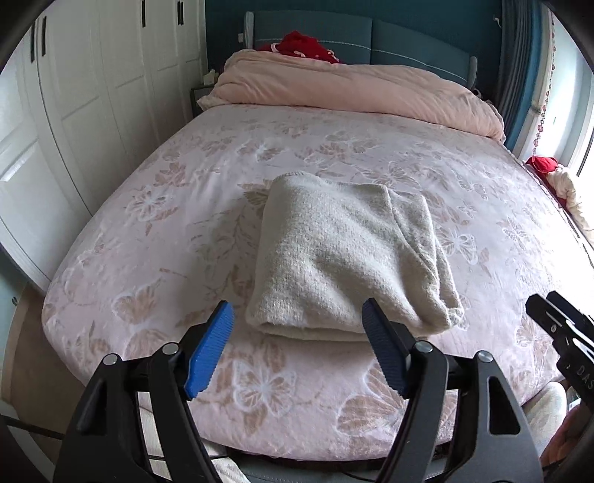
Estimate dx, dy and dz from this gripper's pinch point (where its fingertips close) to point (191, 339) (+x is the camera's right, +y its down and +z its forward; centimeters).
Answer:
(-4.1, 0.3, -5.4)

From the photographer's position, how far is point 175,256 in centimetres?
29.6

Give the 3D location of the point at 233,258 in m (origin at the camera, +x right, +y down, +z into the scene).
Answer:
(-0.086, 0.023, 0.301)

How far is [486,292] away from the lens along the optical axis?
26.8cm

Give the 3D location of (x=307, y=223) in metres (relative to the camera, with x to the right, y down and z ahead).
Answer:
(0.012, -0.020, 0.242)

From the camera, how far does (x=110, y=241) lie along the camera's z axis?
30.3 centimetres

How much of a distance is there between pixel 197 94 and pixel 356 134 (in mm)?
1480

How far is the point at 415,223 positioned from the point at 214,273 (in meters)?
0.273

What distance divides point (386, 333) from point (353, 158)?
51.9 centimetres

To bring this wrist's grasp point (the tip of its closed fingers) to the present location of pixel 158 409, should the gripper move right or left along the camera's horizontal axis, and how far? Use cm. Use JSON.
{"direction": "left", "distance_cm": 3.8}

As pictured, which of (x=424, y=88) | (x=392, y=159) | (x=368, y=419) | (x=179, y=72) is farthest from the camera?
(x=179, y=72)

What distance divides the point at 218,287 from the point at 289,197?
14.3cm

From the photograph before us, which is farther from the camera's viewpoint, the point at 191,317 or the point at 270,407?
the point at 191,317

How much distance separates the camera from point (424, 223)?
271 mm

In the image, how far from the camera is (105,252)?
0.942ft

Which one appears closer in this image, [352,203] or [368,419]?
[368,419]

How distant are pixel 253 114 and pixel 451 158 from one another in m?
0.717

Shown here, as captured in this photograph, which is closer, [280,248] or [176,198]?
[280,248]

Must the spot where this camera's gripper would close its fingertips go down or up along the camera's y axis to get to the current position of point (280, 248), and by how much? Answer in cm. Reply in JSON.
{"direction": "up", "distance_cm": 2.8}

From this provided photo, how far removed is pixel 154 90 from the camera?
99.8 cm

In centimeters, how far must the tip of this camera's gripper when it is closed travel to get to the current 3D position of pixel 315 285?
8.0

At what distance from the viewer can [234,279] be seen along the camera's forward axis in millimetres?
278

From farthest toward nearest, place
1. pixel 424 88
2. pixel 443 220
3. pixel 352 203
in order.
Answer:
pixel 424 88, pixel 443 220, pixel 352 203

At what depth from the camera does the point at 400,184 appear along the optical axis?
45.7cm

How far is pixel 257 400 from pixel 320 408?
2.53 inches

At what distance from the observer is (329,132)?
25.34 inches

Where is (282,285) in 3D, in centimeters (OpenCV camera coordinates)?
(-1.3, 4.0, 20.8)
